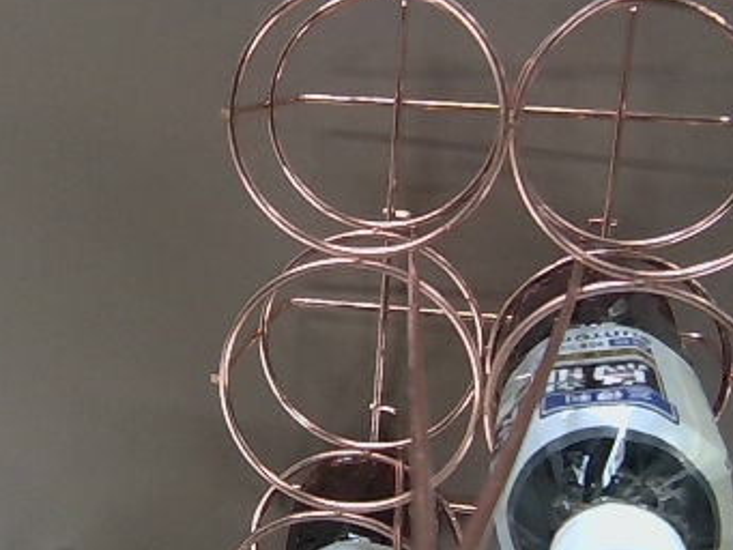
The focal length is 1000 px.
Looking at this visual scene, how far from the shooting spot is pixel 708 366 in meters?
0.430

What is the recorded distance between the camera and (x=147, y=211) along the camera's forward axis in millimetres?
439

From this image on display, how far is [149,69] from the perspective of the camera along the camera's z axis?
431 mm

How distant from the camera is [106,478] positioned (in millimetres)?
454

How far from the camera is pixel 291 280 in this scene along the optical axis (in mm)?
433

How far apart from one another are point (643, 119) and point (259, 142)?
0.526ft

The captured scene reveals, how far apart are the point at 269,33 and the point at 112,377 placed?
6.64 inches

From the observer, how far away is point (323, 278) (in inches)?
17.20

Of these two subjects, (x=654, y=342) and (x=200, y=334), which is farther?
(x=200, y=334)

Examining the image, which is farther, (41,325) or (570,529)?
(41,325)

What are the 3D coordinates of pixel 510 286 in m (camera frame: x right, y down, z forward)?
(0.061, 0.005, 0.432)

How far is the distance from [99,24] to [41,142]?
0.192 feet

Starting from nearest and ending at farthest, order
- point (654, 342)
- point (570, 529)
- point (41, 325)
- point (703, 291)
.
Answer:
point (570, 529) < point (654, 342) < point (703, 291) < point (41, 325)

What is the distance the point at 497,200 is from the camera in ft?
1.405

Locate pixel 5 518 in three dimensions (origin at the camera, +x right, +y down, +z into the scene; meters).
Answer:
(-0.170, 0.115, 0.460)

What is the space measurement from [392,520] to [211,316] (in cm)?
12.7

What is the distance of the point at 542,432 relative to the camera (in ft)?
0.934

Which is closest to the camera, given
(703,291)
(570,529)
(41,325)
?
(570,529)

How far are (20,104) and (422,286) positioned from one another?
19.6 cm

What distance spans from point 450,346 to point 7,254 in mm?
204

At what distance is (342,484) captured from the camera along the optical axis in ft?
1.286

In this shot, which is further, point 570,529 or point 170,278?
point 170,278

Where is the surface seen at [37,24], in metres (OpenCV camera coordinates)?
(-0.145, -0.111, 0.432)
